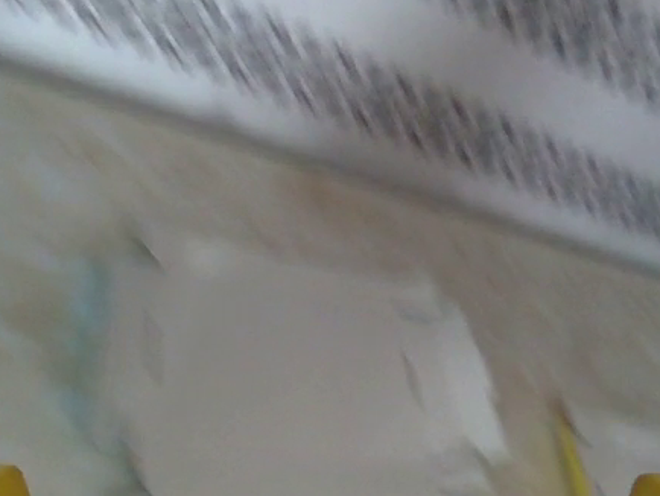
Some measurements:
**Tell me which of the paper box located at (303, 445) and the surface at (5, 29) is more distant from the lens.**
the surface at (5, 29)

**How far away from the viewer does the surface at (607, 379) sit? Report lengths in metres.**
roughly 0.570 metres

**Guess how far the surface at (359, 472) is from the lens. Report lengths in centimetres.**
roughly 37.5 centimetres

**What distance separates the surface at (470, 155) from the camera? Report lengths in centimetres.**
roughly 60.0 centimetres

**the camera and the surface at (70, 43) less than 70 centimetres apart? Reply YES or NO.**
YES

